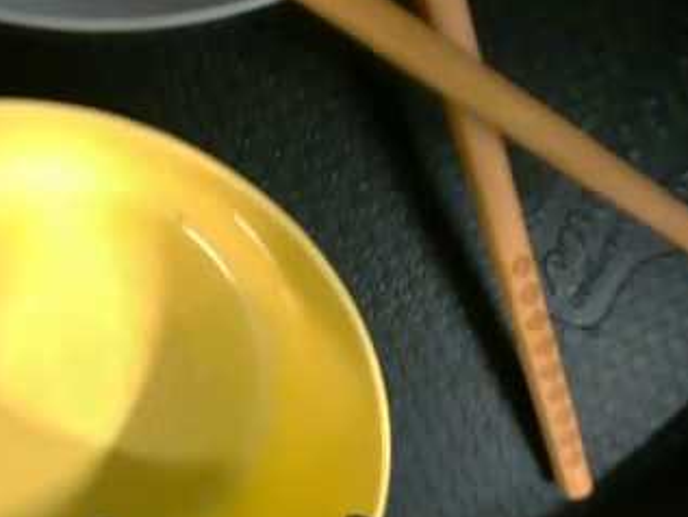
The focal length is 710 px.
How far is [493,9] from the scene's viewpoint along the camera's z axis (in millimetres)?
159

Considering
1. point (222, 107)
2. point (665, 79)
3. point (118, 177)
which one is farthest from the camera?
point (665, 79)

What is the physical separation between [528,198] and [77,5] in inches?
4.18

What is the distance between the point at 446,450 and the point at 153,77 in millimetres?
115

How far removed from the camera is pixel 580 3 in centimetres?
16.3

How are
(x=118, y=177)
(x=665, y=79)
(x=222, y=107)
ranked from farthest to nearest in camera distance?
(x=665, y=79) → (x=222, y=107) → (x=118, y=177)

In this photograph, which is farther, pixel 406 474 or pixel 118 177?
pixel 406 474

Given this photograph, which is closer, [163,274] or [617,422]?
[163,274]

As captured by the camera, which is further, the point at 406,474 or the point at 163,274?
the point at 406,474

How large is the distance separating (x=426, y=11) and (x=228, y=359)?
0.244 ft

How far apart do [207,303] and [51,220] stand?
3.4cm

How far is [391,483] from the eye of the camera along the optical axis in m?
0.181

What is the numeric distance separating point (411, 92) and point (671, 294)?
0.274 ft

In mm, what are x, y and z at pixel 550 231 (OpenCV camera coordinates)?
(47, -6, 174)

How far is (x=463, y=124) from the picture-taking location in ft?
0.470

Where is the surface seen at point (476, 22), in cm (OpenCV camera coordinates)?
(2.7, -5.0, 15.8)

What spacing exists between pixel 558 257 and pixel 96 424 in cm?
11.3

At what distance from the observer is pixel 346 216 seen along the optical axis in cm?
16.2

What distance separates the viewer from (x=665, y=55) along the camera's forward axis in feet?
0.559

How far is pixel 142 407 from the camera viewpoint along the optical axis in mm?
140

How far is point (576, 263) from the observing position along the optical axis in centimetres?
17.8

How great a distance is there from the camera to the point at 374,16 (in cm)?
12.3

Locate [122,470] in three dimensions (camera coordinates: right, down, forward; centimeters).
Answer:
(-4.6, 4.4, 14.0)
